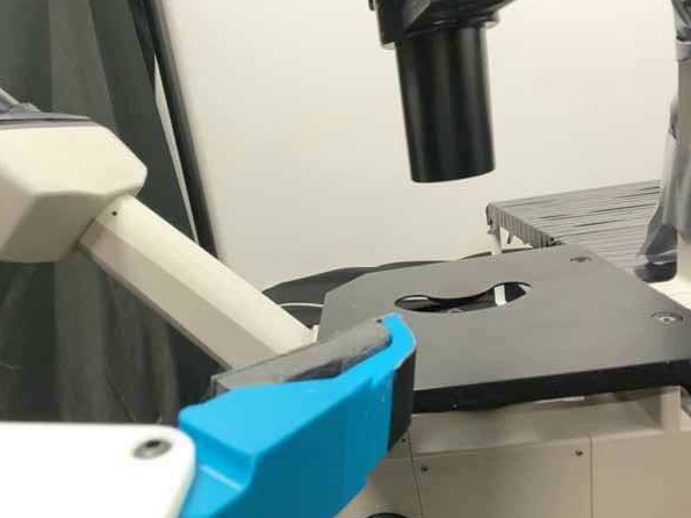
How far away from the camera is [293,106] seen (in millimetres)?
1150

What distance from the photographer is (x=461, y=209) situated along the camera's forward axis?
1.180 meters

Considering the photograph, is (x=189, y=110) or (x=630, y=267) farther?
(x=189, y=110)

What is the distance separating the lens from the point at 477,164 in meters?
0.254

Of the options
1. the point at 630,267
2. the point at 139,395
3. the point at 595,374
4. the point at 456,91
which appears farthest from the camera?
the point at 139,395

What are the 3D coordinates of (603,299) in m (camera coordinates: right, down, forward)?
(0.138, 0.022, 0.277)

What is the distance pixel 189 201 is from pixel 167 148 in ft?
0.436

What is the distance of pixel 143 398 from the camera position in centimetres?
112.4

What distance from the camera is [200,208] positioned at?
3.971ft

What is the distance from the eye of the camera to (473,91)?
24.7 cm

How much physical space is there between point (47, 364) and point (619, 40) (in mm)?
1284

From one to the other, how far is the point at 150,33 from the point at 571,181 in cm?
97.7

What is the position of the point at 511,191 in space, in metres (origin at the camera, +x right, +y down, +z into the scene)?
(0.375, -0.154, 1.159)

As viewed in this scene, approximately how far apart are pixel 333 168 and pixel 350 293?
33.79 inches

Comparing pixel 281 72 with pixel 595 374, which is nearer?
pixel 595 374

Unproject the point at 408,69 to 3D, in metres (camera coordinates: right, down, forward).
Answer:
(0.031, -0.093, 0.252)

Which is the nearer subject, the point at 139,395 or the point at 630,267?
the point at 630,267

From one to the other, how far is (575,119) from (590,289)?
3.100 feet

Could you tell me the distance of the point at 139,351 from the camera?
1114mm

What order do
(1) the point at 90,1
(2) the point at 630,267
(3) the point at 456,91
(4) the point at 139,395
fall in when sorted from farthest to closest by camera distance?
(4) the point at 139,395
(1) the point at 90,1
(2) the point at 630,267
(3) the point at 456,91

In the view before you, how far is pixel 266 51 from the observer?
3.694ft

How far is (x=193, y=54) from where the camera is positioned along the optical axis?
1.142 metres

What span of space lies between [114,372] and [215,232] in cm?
39.2
